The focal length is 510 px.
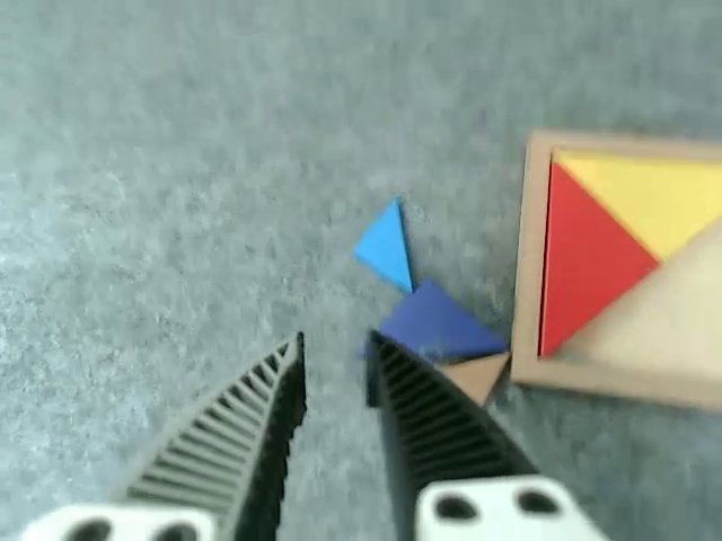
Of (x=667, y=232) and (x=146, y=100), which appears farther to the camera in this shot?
(x=146, y=100)

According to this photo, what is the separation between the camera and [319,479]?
8.68 inches

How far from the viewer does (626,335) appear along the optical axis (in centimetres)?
20.8

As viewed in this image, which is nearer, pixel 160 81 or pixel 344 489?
pixel 344 489

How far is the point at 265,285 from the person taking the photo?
0.245 m

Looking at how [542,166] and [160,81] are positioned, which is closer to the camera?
[542,166]

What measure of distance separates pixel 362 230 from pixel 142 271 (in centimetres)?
11.4

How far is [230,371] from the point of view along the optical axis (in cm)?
23.8

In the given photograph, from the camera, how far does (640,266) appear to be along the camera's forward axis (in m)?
0.214

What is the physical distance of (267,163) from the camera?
26.4 cm

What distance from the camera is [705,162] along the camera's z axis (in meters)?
0.221

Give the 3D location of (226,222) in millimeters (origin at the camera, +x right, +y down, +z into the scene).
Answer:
(-67, -26, 257)

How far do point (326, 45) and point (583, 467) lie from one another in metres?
0.250

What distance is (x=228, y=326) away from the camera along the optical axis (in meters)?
0.244

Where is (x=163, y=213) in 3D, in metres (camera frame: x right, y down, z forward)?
(-0.102, -0.031, 0.265)

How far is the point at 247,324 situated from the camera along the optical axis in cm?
24.2

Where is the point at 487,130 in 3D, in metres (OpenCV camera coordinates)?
(0.067, -0.073, 0.261)

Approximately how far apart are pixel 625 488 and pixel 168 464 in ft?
0.606

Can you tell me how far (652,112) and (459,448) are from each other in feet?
0.762

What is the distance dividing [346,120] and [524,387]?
0.527 feet

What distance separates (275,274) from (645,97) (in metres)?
0.202
